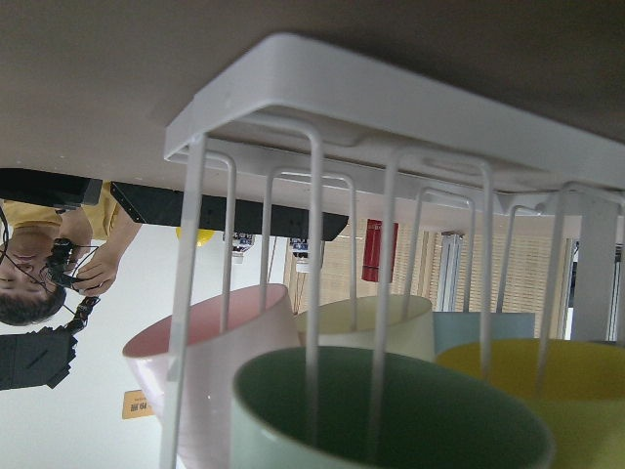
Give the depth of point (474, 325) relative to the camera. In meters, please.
Estimated at 0.250 meters.
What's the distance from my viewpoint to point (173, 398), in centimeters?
I'd estimate 14.1 centimeters.
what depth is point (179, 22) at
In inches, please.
That's 3.7 inches.
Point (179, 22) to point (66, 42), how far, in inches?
Just about 1.5 inches.
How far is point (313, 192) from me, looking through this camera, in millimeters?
Somewhere near 125 millimeters.
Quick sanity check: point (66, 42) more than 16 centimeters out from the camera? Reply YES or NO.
NO
